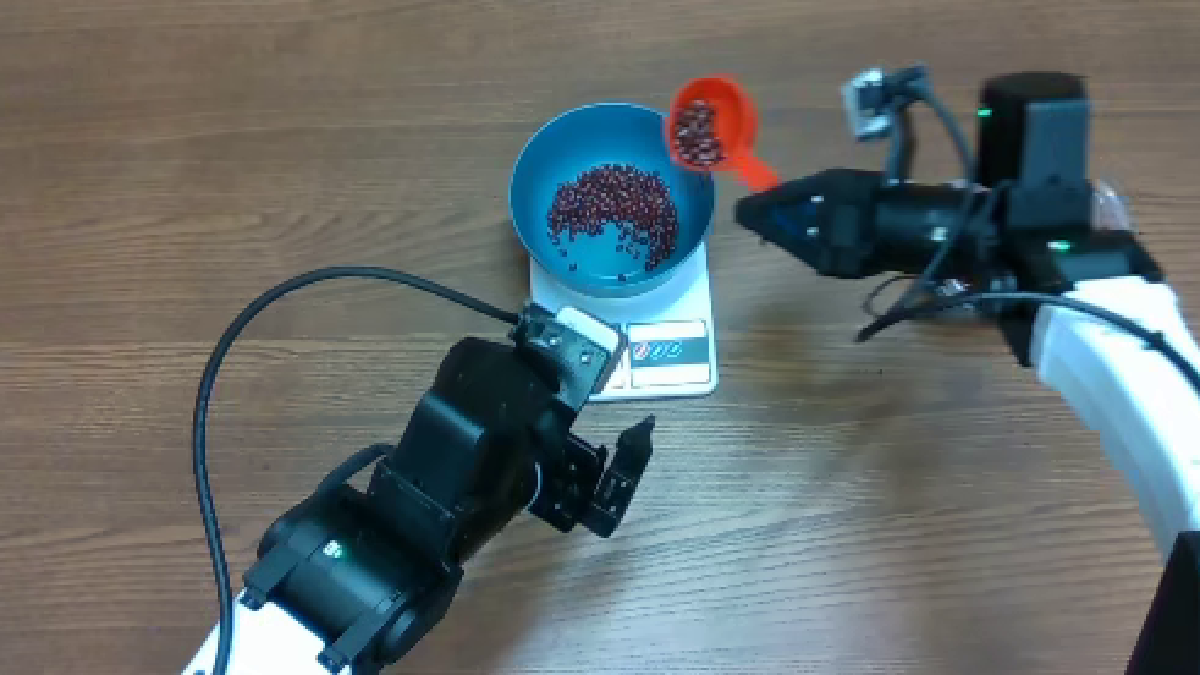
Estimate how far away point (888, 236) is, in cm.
70.7
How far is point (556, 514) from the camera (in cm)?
67.3
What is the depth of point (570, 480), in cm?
65.8
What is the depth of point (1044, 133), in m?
0.62
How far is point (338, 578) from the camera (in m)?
0.52
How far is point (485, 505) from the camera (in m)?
0.60
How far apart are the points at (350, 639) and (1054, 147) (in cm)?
46.0
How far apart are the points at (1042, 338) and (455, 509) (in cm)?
32.0
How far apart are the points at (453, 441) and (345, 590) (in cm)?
8.4
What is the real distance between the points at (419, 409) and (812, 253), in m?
0.33
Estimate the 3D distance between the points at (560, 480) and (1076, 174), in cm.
34.4
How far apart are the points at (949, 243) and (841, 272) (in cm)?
6.7
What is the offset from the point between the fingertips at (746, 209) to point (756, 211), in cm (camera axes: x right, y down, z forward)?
0.6, 0.3, -0.9
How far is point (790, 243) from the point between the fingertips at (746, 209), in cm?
4.5
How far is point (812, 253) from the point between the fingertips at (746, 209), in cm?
6.4
